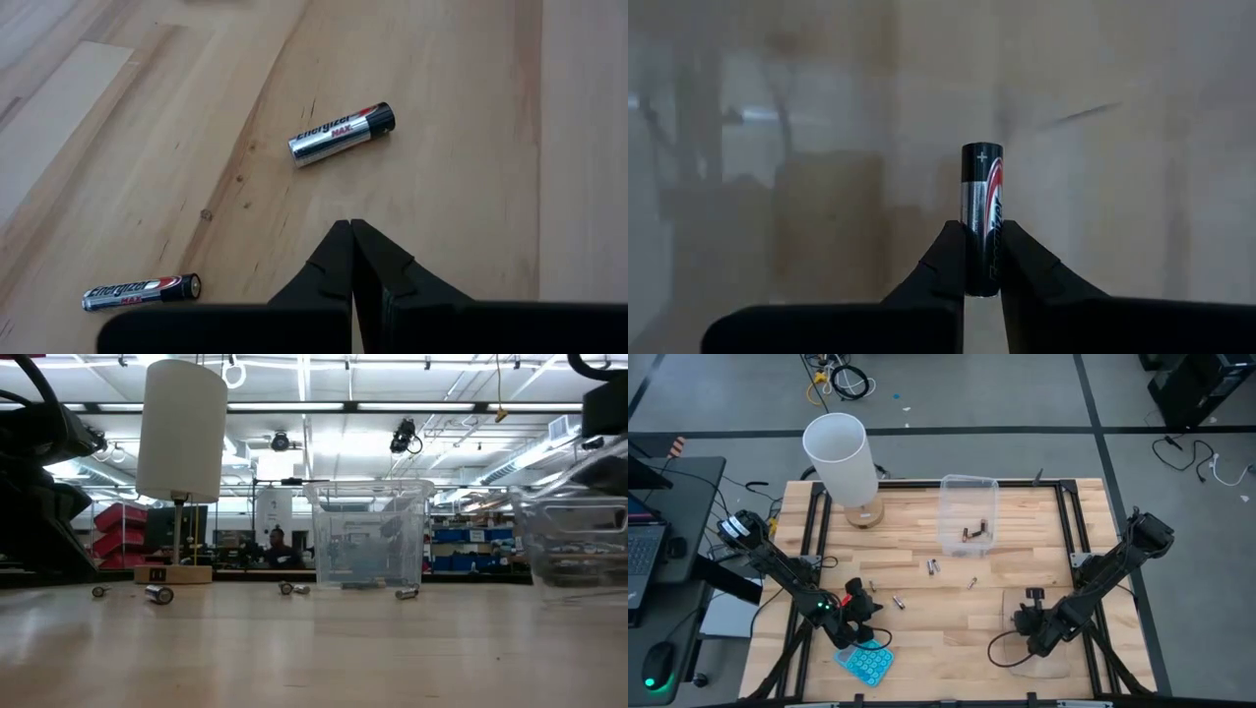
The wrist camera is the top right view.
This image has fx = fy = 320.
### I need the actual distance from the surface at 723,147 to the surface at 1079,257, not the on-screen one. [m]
approximately 0.152 m

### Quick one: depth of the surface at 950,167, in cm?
approximately 13.3 cm

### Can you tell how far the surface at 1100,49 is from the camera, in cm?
approximately 14.6 cm

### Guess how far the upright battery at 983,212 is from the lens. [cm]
approximately 9.3 cm

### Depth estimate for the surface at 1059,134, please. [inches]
approximately 5.6 in

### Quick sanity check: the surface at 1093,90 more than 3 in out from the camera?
yes

